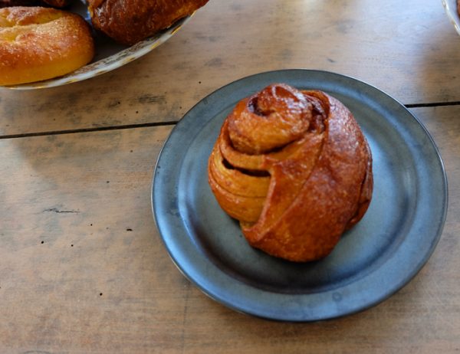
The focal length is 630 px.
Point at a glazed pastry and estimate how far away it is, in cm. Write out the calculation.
Position in the image: (292, 172)
Endpoints: (266, 87), (320, 257)
Size in the image = √((320 - 266)² + (257 - 87)²) = 178 px
True size ≈ 10.4 cm
Distance from the camera = focal length · true size / size in the image = 630 · 10.4 / 178 = 36.8 cm
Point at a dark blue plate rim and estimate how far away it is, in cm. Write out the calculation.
Position in the image: (287, 301)
Endpoints: (152, 200), (439, 232)
Size in the image = √((439 - 152)² + (232 - 200)²) = 289 px
True size ≈ 17.2 cm
Distance from the camera = focal length · true size / size in the image = 630 · 17.2 / 289 = 37.5 cm
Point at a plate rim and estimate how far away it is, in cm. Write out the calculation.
Position in the image: (307, 317)
Endpoints: (150, 193), (447, 209)
Size in the image = √((447 - 150)² + (209 - 193)²) = 297 px
True size ≈ 17.4 cm
Distance from the camera = focal length · true size / size in the image = 630 · 17.4 / 297 = 36.9 cm
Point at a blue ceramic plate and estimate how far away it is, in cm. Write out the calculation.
Position in the image: (356, 251)
Endpoints: (156, 221), (446, 201)
Size in the image = √((446 - 156)² + (221 - 201)²) = 291 px
True size ≈ 18.2 cm
Distance from the camera = focal length · true size / size in the image = 630 · 18.2 / 291 = 39.4 cm
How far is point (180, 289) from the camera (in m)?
0.401
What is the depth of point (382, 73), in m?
0.499
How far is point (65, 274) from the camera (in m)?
0.418
